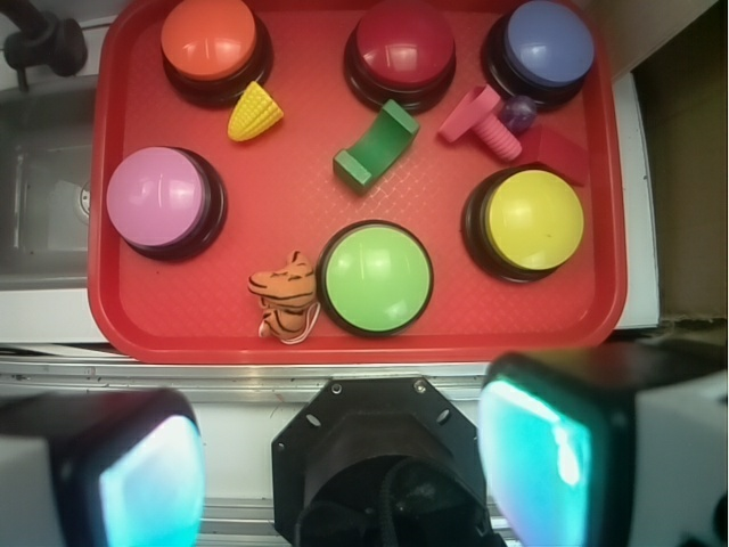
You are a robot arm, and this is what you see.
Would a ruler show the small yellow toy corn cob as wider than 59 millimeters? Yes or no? no
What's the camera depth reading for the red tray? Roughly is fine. 278 millimeters
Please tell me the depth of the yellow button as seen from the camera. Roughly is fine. 256 millimeters
